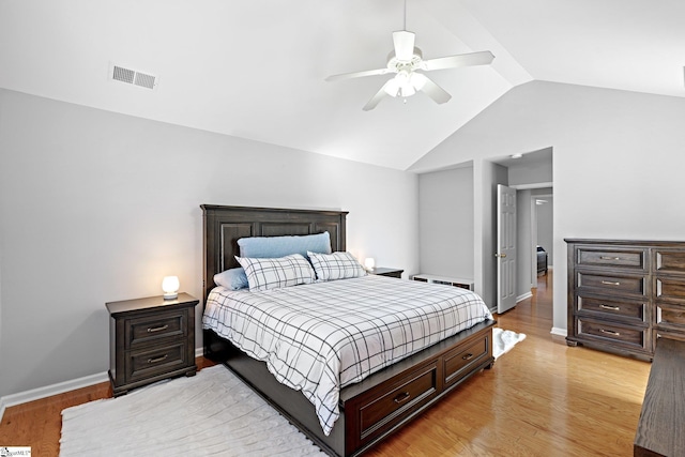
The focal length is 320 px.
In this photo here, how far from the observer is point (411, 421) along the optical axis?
2.21 meters

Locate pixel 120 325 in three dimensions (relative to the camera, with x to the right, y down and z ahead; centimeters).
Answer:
(-176, 77, 255)

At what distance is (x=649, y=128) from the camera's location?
3.34m

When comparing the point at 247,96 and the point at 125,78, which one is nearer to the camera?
the point at 125,78

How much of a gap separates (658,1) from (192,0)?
2.78 m

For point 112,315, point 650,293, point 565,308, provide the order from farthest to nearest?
point 565,308
point 650,293
point 112,315

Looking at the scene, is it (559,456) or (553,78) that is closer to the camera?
(559,456)

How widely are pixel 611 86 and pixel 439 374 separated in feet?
11.4

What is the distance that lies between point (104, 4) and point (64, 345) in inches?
104

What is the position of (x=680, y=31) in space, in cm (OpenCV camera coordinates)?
(200, -117, 191)

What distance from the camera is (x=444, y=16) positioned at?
276cm

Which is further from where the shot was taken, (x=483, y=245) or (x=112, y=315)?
(x=483, y=245)

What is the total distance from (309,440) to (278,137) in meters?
3.16

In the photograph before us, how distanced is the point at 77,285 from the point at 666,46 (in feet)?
15.6

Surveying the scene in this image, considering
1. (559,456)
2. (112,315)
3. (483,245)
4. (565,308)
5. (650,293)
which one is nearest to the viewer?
(559,456)

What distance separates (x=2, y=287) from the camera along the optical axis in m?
2.44

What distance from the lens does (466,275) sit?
5.54 m

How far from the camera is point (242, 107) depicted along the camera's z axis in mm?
3348

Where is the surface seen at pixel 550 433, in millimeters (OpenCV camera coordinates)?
(1357, 1339, 2094)

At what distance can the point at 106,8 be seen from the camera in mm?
2162

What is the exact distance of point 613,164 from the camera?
356 cm

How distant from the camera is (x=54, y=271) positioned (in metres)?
2.64

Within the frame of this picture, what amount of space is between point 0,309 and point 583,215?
5.63 meters
